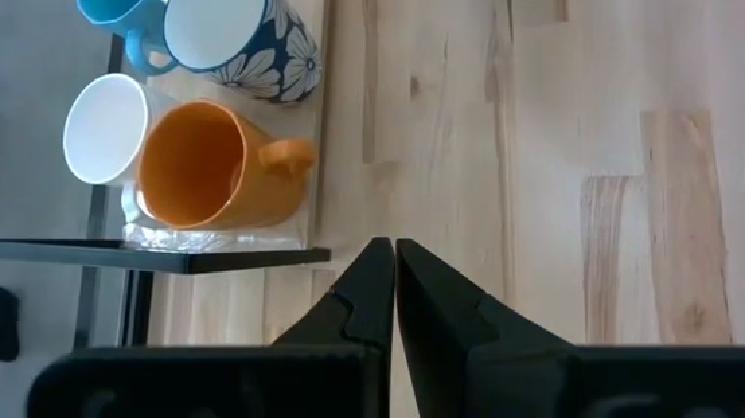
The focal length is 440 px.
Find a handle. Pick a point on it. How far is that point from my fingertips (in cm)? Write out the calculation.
Where the fingertips would meet: at (393, 256), depth ≈ 11.0 cm
Handle: at (288, 155), depth ≈ 27.9 cm
Ahead = object depth - fingertip depth = 27.9 - 11.0 = 16.9 cm
Right of the fingertips ≈ -5.2 cm
Down from the fingertips ≈ -3.5 cm
Total distance = √(ahead² + right² + down²) = √(16.9² + (-5.2)² + (-3.5)²) = 18.0 cm
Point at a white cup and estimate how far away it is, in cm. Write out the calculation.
Pixel: (117, 108)
Edge pixels: (82, 180), (137, 82)
Size in the image = √((137 - 82)² + (180 - 82)²) = 112 px
True size ≈ 8.4 cm
Depth = focal length × true size / size in the image = 440 × 8.4 / 112 = 33.0 cm
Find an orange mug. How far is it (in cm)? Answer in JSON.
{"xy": [219, 175], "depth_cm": 35.8}
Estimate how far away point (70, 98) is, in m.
1.832
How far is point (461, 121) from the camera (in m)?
0.369
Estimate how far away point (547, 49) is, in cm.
35.3
